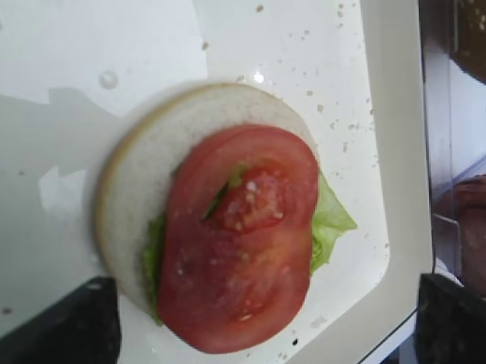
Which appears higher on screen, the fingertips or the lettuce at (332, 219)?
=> the lettuce at (332, 219)
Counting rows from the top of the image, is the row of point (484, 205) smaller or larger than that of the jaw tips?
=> smaller
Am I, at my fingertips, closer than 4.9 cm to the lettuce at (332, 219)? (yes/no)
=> no
